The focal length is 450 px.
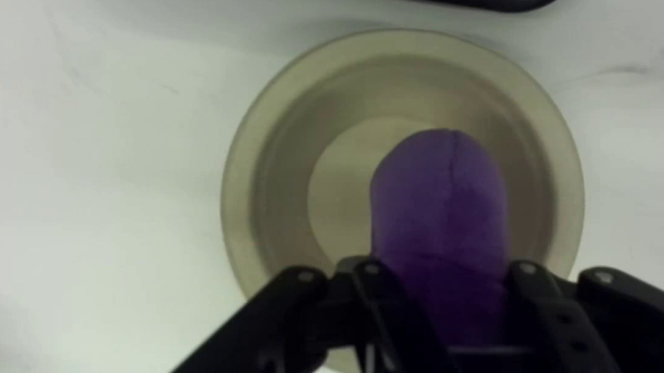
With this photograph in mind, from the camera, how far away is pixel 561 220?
7.60 inches

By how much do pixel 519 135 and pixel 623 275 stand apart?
9.0cm

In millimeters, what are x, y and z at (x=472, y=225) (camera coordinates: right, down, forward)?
(40, 11, 128)

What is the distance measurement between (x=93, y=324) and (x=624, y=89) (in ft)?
0.98

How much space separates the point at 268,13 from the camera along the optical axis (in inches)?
9.03

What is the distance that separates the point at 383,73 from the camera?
20.6 cm

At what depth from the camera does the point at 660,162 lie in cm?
22.7

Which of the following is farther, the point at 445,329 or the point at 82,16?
the point at 82,16

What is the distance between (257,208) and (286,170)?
0.03 meters

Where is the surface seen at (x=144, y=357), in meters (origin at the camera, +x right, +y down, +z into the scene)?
(-0.099, 0.091, 0.238)

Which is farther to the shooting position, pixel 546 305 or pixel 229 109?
pixel 229 109

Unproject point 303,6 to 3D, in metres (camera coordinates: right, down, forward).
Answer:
(-0.015, -0.091, 0.229)

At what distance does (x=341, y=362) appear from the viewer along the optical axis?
0.20 meters

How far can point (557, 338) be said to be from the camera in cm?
9.0

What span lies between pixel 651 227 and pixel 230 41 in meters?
0.24

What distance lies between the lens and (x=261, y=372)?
0.303 feet

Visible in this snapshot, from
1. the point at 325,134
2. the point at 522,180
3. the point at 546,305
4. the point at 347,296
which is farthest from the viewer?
the point at 325,134

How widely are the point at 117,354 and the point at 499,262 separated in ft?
0.68

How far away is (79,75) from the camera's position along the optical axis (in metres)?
0.23

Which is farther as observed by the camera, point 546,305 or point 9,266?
point 9,266

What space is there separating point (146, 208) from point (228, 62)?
0.09 metres

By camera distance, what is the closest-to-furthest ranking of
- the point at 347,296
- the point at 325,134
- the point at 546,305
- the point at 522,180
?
the point at 546,305, the point at 347,296, the point at 522,180, the point at 325,134

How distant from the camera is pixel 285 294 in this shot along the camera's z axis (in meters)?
0.11
